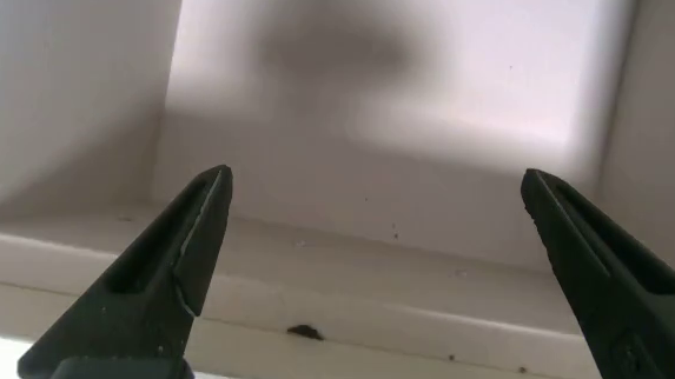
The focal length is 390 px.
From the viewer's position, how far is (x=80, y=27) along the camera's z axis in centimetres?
19.4

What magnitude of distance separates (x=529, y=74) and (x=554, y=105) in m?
0.030

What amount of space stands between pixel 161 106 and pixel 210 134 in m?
0.039

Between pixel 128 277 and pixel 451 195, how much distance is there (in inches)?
9.76

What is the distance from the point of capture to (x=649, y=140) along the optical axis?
23.1cm

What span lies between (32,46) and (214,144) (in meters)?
0.130

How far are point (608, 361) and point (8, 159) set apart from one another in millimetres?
225

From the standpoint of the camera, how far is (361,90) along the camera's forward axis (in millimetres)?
279

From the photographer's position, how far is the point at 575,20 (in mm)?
270

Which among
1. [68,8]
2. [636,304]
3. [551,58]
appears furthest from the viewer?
[551,58]

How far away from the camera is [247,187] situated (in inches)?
11.63

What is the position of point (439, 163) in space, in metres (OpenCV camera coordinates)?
(0.079, -0.020, 0.291)

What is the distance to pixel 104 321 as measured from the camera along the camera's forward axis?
6.9cm

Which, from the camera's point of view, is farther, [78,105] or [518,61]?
[518,61]

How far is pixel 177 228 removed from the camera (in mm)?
94

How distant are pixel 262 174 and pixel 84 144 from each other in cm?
11.5

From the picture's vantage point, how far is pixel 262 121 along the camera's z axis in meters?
0.287

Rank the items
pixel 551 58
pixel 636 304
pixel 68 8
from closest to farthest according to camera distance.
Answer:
pixel 636 304 < pixel 68 8 < pixel 551 58

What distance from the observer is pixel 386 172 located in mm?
293

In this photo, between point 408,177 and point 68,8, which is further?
point 408,177

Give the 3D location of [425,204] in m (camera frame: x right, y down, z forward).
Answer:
(0.068, 0.011, 0.294)

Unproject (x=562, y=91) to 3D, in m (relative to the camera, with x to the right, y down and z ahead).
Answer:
(0.168, -0.073, 0.278)
